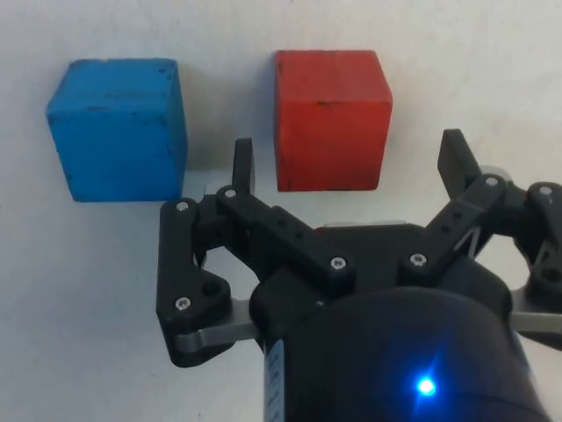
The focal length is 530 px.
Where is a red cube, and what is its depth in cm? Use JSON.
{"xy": [332, 118], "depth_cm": 22.9}
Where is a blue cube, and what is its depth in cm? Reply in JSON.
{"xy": [118, 129], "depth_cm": 22.7}
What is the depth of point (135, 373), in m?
0.431
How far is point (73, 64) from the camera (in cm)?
25.2
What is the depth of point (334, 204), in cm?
32.6
